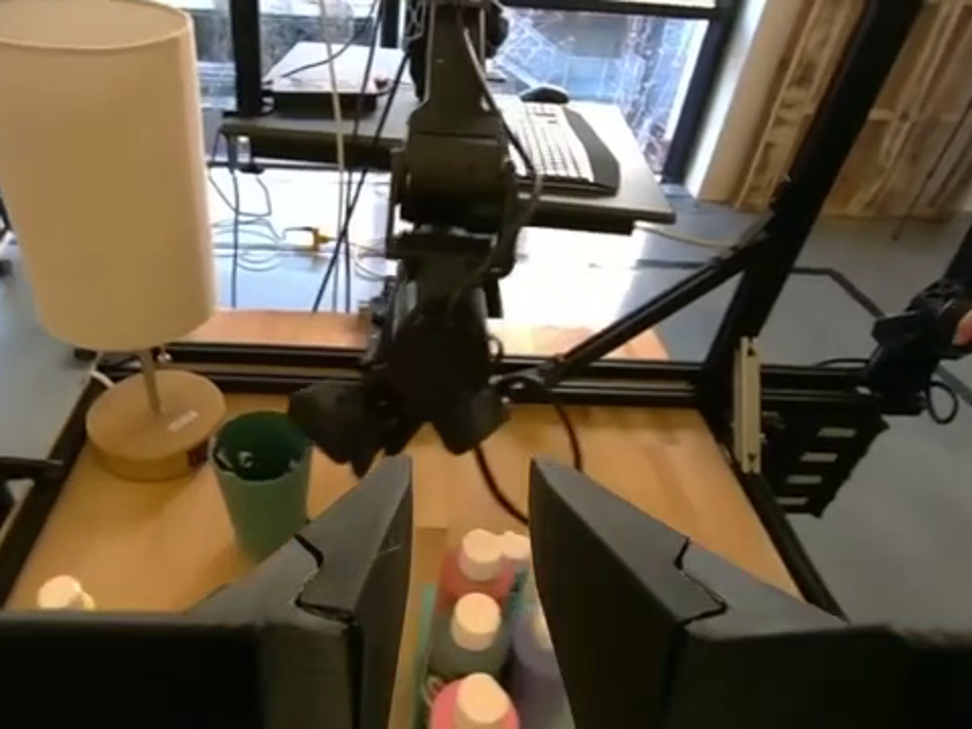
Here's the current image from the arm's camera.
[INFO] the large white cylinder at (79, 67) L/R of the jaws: Left
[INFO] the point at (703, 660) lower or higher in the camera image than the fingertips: Lower
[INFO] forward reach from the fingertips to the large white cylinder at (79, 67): 0.353 m
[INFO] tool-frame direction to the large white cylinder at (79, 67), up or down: Up
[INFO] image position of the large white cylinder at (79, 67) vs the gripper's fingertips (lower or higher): Higher
